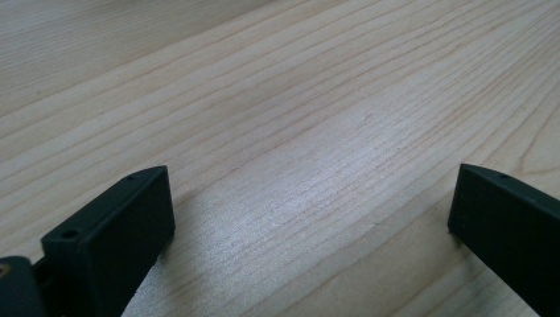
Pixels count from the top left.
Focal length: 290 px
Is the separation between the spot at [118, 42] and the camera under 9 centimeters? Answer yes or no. no
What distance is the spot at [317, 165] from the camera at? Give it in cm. Approximately 12.6 centimeters.
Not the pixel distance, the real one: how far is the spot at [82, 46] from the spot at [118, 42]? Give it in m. Looks like 0.020 meters.
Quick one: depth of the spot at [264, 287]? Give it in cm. Close to 10.4 centimeters.
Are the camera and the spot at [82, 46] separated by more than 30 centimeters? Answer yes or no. no
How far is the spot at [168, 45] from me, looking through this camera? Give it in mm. 161 millimeters, roughly.
